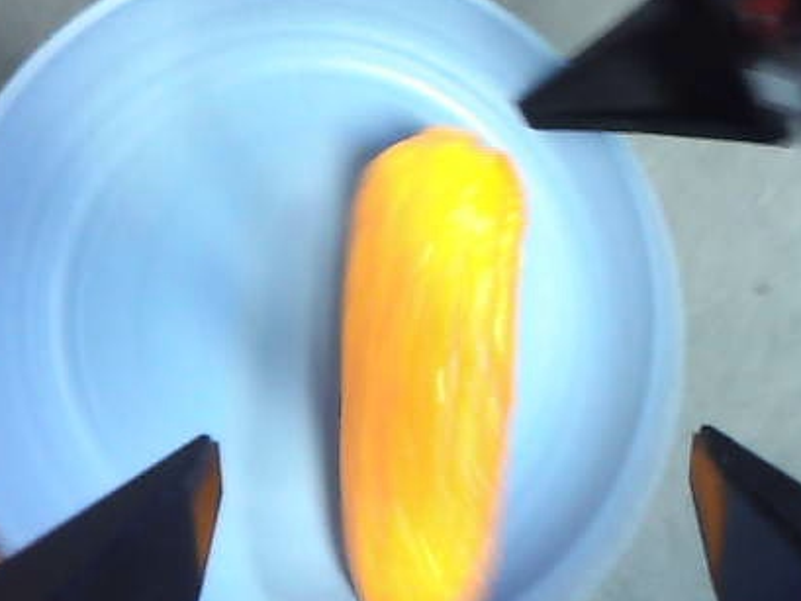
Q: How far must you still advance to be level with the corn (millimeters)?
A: 92 mm.
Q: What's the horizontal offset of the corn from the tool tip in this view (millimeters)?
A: 9 mm left.
